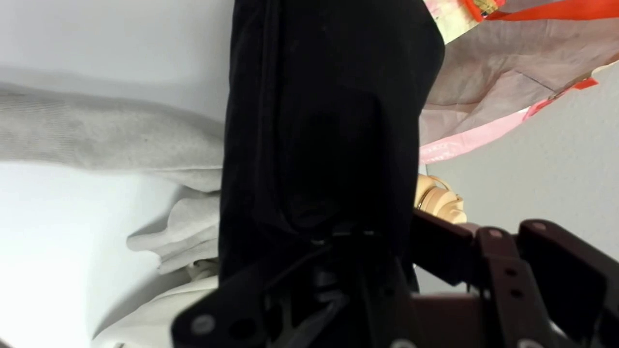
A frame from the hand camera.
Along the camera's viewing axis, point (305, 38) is 5.2 inches out.
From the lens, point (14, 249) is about 14.0 inches away.
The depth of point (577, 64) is 17.3 inches.
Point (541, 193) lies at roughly 27.0 inches from the camera.
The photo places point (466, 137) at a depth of 17.3 inches.
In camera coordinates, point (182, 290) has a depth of 15.9 inches.
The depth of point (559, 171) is 25.2 inches.
